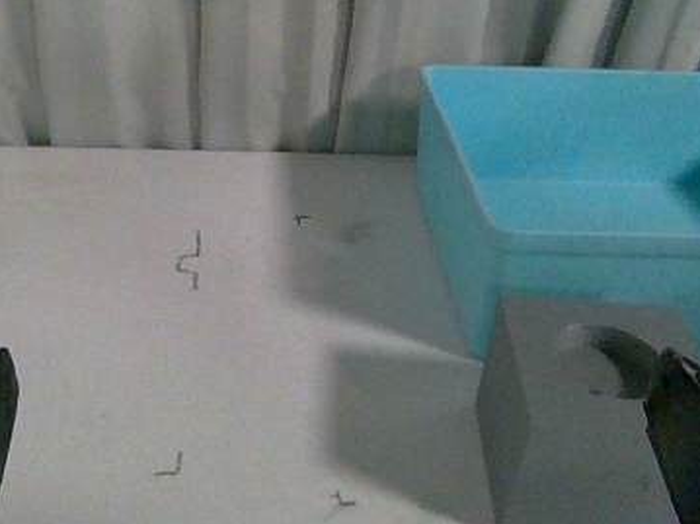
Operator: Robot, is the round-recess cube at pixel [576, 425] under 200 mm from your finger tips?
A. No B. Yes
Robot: A. No
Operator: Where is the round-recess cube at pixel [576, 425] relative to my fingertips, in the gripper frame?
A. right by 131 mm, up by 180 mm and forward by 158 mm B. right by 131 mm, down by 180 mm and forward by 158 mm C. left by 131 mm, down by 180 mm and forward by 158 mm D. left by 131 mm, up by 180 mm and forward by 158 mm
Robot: B. right by 131 mm, down by 180 mm and forward by 158 mm
